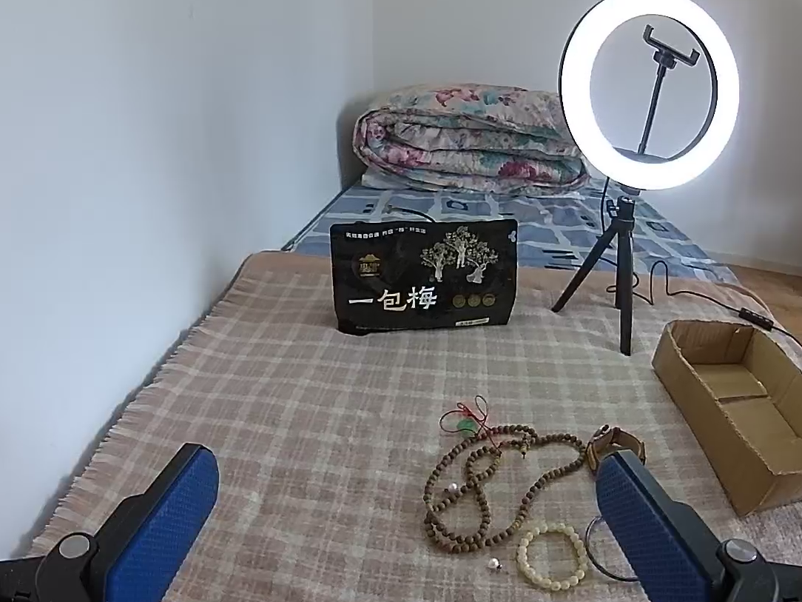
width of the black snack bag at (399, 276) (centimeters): 13.5
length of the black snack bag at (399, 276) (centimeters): 23.2
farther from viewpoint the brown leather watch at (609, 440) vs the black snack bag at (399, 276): black snack bag
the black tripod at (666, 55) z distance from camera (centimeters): 39.3
